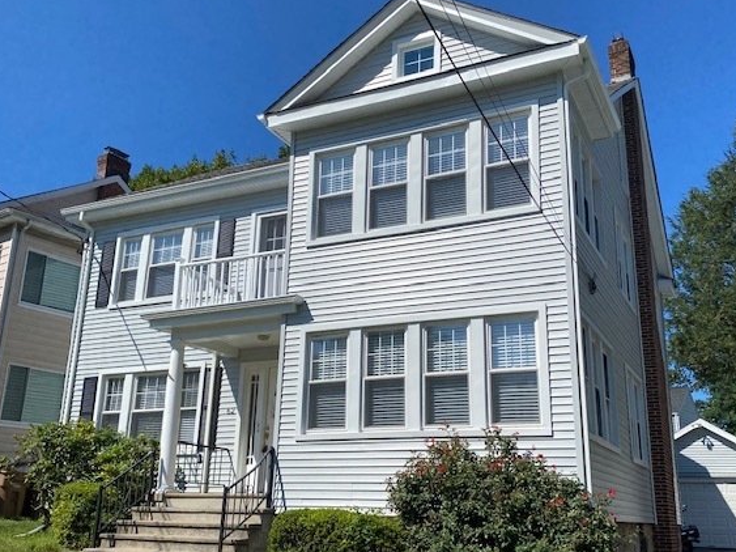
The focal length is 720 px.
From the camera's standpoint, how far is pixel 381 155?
11.6 metres

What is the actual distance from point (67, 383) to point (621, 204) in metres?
12.6

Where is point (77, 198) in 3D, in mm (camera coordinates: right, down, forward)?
(-8747, -2343, 21863)

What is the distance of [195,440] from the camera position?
1360cm

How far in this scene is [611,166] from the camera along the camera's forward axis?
1478cm

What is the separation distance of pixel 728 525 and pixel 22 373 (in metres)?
24.0

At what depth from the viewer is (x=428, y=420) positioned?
9931mm

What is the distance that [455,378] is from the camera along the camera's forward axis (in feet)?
32.6

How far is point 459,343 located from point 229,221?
6.76 meters

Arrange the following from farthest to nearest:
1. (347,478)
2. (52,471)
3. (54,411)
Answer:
(54,411)
(52,471)
(347,478)

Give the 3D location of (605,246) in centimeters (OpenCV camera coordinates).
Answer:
(424, -52, 1292)

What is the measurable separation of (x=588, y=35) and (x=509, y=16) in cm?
135

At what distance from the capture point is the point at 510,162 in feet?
34.3

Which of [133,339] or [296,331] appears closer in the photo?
[296,331]

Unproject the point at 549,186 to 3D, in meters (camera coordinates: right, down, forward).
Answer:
(2.56, -1.26, 10.20)

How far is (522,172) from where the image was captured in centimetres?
1048

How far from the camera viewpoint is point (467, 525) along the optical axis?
8.13 metres

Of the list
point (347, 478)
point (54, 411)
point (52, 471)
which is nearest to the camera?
point (347, 478)

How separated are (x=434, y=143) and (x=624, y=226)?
20.3 ft

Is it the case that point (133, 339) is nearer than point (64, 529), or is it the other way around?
point (64, 529)

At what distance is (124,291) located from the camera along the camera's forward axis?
15799 mm

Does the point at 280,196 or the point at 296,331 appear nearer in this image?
the point at 296,331

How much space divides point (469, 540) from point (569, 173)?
16.9 ft
